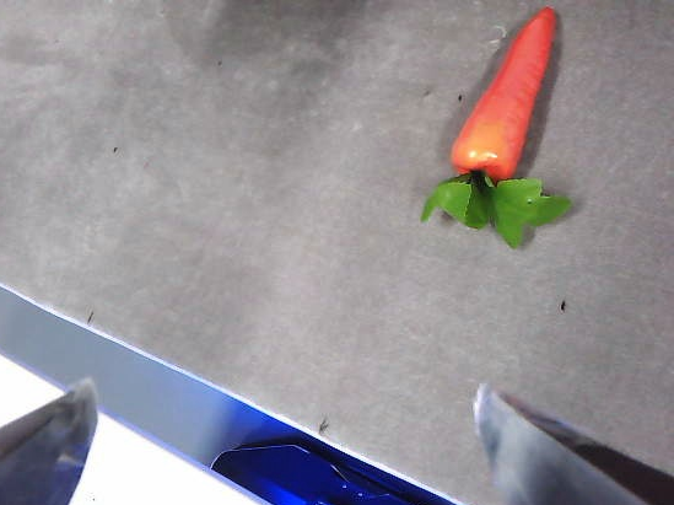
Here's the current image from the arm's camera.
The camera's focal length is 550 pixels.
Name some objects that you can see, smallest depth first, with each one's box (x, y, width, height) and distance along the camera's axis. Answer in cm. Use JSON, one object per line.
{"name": "orange toy carrot", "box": [421, 7, 150, 241], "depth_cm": 33.9}
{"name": "orange object", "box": [451, 7, 105, 175], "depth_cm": 33.9}

